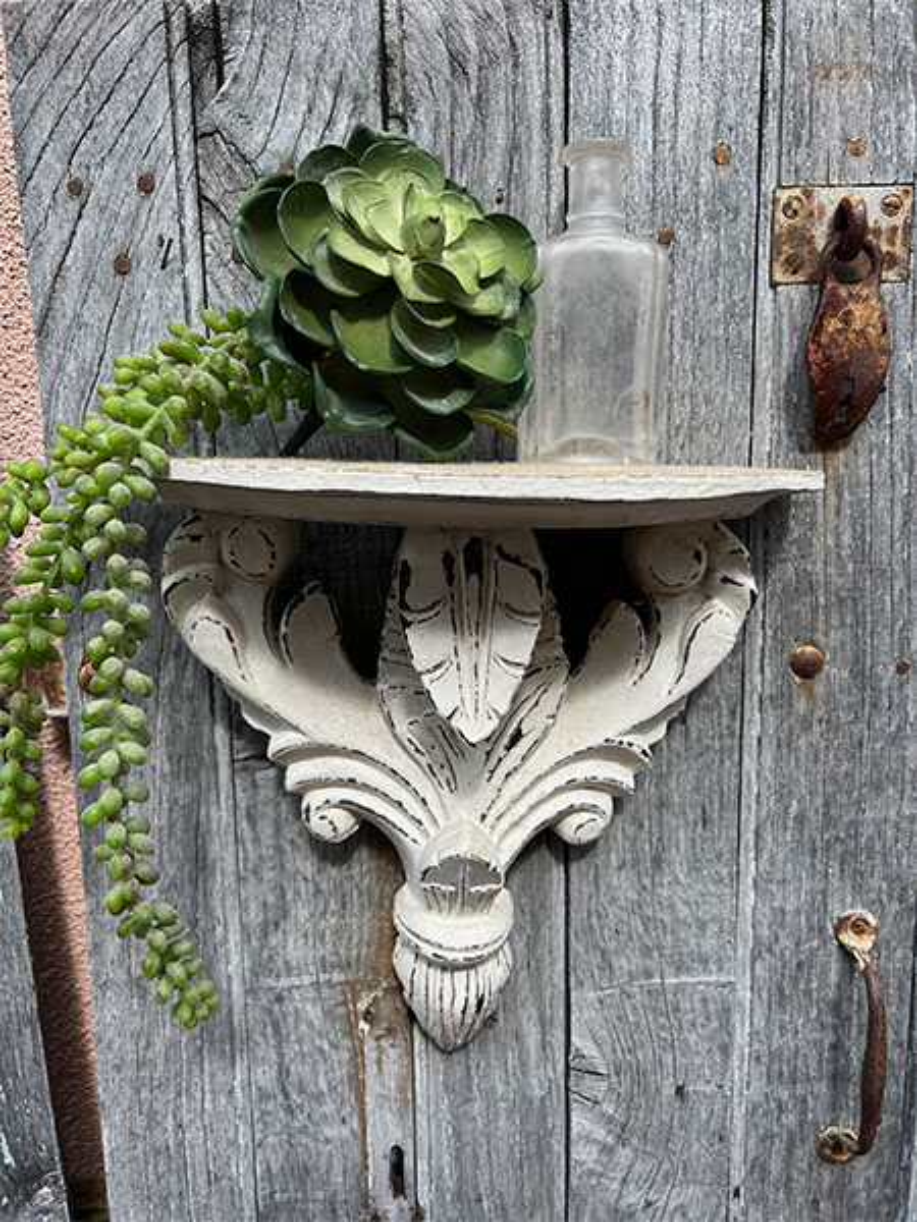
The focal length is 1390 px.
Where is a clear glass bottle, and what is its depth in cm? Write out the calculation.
Pixel: (598, 324)
Edge pixels: (589, 459), (606, 141)
Size in pixels = √((606 - 589)² + (459 - 141)²) = 318 px
True size ≈ 13.4 cm
Distance = focal length · true size / size in pixels = 1390 · 13.4 / 318 = 58.6 cm
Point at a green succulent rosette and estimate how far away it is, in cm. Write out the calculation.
Pixel: (392, 292)
Edge pixels: (290, 174), (510, 430)
Size in pixels = √((510 - 290)² + (430 - 174)²) = 338 px
True size ≈ 12.9 cm
Distance = focal length · true size / size in pixels = 1390 · 12.9 / 338 = 53.1 cm
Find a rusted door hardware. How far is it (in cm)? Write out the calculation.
Pixel: (846, 328)
Edge pixels: (838, 440), (856, 196)
Size in pixels = √((856 - 838)² + (440 - 196)²) = 245 px
True size ≈ 10.5 cm
Distance = focal length · true size / size in pixels = 1390 · 10.5 / 245 = 59.6 cm
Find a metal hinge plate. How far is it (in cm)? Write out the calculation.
Pixel: (818, 223)
Edge pixels: (773, 239), (909, 220)
Size in pixels = √((909 - 773)² + (239 - 220)²) = 137 px
True size ≈ 6.0 cm
Distance = focal length · true size / size in pixels = 1390 · 6.0 / 137 = 60.9 cm
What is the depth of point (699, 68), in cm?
59.3
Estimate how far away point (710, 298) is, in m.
0.61
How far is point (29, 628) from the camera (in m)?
0.55
